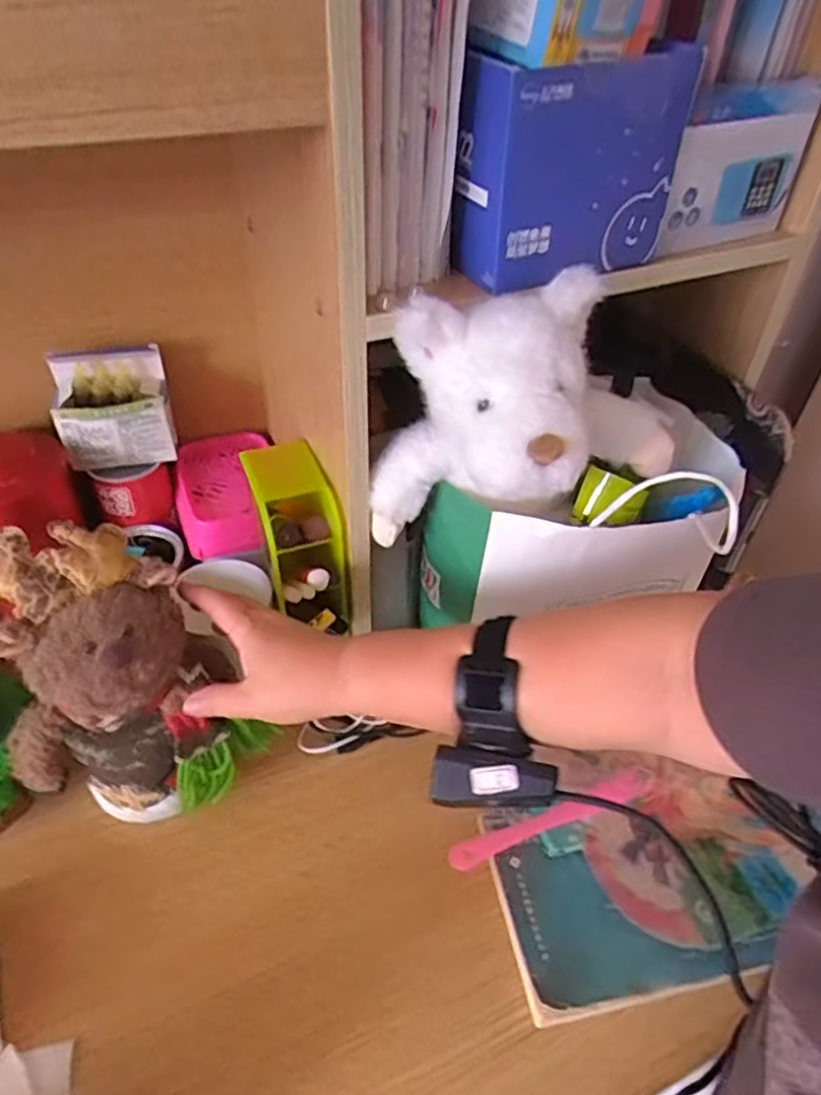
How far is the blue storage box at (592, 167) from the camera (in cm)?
41.2
